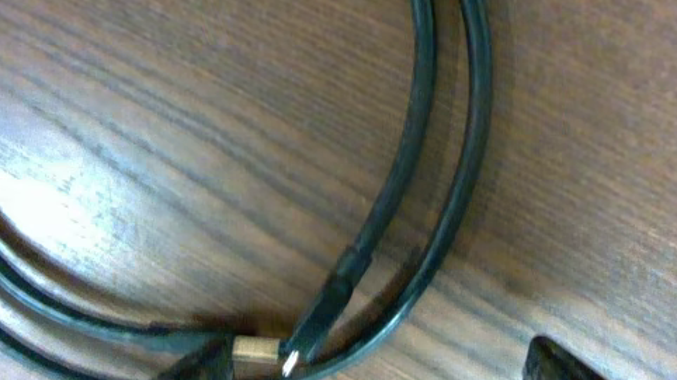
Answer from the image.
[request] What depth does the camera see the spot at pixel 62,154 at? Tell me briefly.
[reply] 5.6 inches.
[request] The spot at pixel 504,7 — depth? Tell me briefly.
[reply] 4.3 inches.
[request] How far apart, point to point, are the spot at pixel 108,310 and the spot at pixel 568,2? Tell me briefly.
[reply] Looks like 6.0 inches.
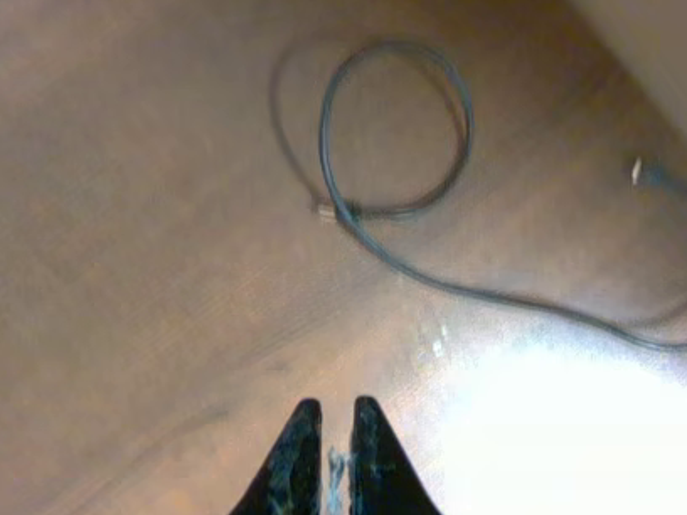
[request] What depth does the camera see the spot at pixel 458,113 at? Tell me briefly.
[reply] 17.7 inches.
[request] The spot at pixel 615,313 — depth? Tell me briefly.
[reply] 17.7 inches.
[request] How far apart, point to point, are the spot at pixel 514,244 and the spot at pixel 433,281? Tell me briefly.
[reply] Looks like 2.9 inches.
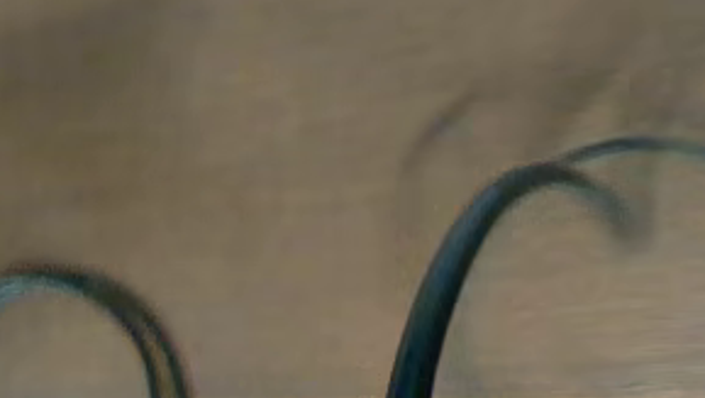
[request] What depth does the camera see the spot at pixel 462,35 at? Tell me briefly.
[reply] 15.5 inches.
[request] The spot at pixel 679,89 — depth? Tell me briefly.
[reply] 14.1 inches.
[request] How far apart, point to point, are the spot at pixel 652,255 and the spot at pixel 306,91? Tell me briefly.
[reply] Looks like 7.6 inches.
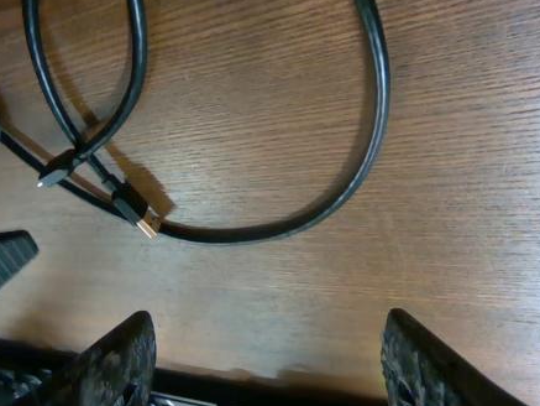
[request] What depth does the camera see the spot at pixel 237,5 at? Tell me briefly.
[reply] 5.4 inches.
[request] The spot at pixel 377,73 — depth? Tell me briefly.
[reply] 5.3 inches.
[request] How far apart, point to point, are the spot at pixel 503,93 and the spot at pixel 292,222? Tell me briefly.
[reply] Looks like 4.2 inches.
